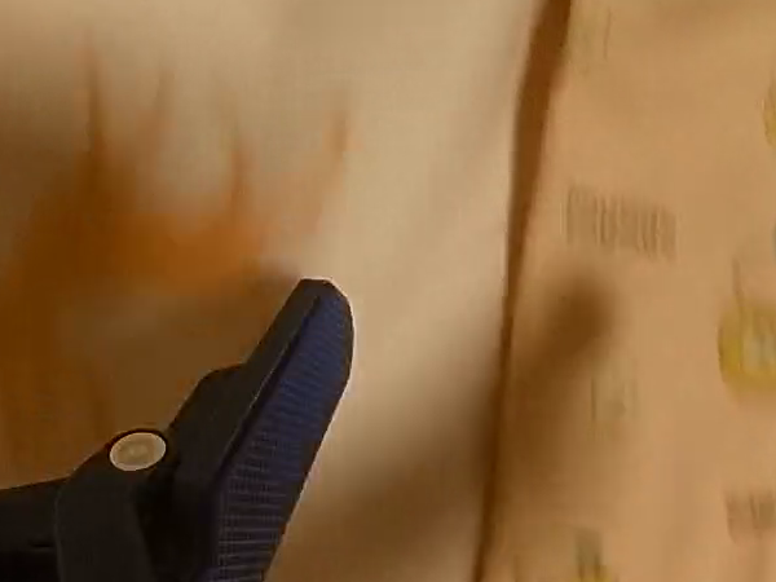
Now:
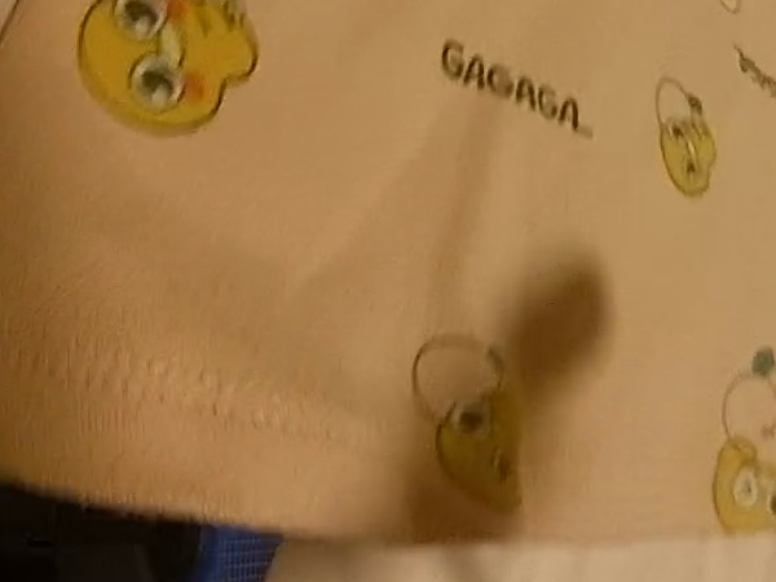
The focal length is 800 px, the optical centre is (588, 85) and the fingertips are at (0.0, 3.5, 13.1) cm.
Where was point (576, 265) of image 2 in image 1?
out of view
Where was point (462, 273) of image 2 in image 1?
out of view
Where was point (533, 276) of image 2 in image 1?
out of view
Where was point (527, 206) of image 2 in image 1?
out of view
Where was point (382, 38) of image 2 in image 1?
[688, 532]
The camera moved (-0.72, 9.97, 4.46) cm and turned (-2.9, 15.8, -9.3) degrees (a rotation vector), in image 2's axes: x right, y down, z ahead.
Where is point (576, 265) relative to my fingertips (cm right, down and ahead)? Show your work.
Same point in image 1: out of view, so can't triangulate
Depth ≈ 14.3 cm
Right of the camera = (x − centre x) × depth / focal length = (576 − 588) × 14.3 / 800 = -0.2 cm
Down from the camera = (y − centre y) × depth / focal length = (265 − 85) × 14.3 / 800 = 3.2 cm
Offset = (right, down, depth) − fingertips = (-0.2, 3.2, 14.3) − (0.0, 3.5, 13.1) = (-0.2, -0.3, 1.2) cm
Between the fingers? maybe
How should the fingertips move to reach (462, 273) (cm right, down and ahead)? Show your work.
Same point in image 1: out of view, so can't triangulate
Depth ≈ 12.1 cm
Right of the camera = (x − centre x) × depth / focal length = (462 − 588) × 12.1 / 800 = -1.9 cm
Down from the camera = (y − centre y) × depth / focal length = (273 − 85) × 12.1 / 800 = 2.8 cm
Offset = (right, down, depth) − fingertips = (-1.9, 2.8, 12.1) − (0.0, 3.5, 13.1) = (-1.9, -0.7, -1.0) cm
Between the fingers? yes
